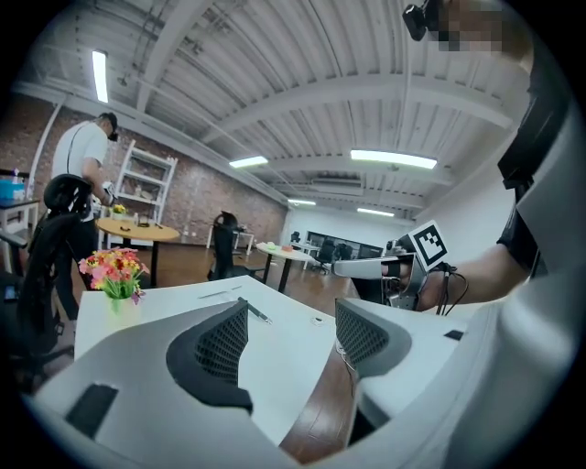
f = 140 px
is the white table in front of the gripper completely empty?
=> No, there are flowers and a few small items on it.
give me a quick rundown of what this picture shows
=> A fisheye view past two ridged gripper jaws at a white table with a bunch of colorful flowers, in a large workshop with brick walls and people working.
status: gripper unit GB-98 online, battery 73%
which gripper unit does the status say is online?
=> Gripper unit GB-98 is online.
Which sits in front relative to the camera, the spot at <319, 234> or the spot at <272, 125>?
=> The spot at <272, 125>
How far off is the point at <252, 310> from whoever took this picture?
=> 0.48 m
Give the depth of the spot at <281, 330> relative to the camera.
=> 0.43 m
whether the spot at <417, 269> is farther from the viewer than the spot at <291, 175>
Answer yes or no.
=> No
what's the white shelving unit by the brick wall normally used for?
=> Storing things
